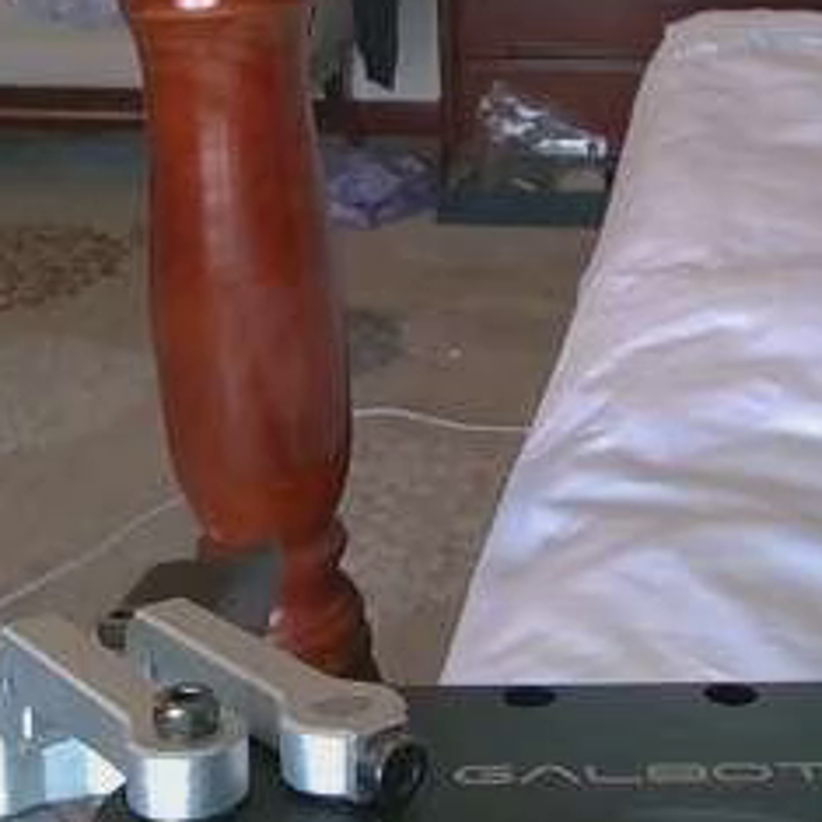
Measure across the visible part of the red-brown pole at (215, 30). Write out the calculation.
True size ≈ 7.5 cm
Opposite edges: (138, 38), (305, 22)
Size in the image = sqrt((305 - 138)^2 + (38 - 22)^2) = 168 px
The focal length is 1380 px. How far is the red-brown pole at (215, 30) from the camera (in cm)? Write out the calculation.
Distance = focal length * true size / size in the image = 1380 * 7.5 / 168 = 61.6 cm
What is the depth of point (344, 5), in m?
2.96
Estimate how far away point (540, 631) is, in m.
0.50
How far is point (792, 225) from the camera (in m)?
0.92
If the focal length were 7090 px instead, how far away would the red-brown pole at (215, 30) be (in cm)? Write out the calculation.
Distance = focal length * true size / size in the image = 7090 * 7.5 / 168 = 316.5 cm
